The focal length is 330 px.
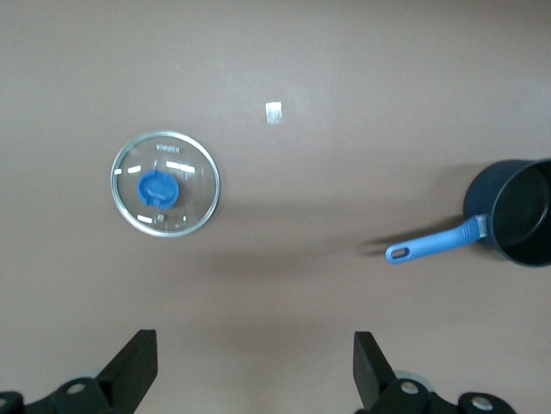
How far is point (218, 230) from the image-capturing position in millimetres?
566

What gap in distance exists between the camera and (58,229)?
1.809ft

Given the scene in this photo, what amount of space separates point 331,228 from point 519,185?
0.322m

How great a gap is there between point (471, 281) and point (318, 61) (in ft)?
1.560

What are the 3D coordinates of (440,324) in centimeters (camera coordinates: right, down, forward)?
(30.6, 21.5, 62.5)

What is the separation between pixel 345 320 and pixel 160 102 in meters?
0.491

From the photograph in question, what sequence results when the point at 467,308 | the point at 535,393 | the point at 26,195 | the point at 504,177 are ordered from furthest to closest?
the point at 535,393 → the point at 467,308 → the point at 26,195 → the point at 504,177

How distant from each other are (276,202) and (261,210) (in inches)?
1.18

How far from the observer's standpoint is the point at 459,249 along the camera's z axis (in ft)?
1.955

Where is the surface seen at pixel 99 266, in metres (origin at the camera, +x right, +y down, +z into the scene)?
(-0.306, 0.095, 0.568)

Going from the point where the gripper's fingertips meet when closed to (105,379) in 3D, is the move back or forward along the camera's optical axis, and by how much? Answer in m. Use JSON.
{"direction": "back", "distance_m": 0.050}

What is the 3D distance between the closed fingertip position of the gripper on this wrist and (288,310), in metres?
0.456

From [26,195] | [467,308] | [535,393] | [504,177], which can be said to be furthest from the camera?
[535,393]

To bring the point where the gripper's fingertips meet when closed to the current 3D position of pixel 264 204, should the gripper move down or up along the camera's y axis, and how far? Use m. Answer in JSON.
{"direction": "up", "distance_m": 0.072}

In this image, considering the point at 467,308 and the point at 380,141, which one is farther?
the point at 467,308

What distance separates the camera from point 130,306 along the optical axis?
0.587 m

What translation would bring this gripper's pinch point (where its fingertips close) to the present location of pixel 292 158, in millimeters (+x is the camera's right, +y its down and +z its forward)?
(33, -148, 383)

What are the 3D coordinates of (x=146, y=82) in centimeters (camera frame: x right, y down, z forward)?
(-20.3, -19.8, 51.2)

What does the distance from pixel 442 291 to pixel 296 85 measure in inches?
17.63

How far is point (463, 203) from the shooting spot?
22.79 inches

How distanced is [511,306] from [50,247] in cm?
83.6

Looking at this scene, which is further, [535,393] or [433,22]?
[535,393]

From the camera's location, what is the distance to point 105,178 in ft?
1.767

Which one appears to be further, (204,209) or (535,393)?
(535,393)

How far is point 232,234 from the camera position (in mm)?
569

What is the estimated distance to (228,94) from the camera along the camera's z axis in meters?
0.522

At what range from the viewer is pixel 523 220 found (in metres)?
0.566
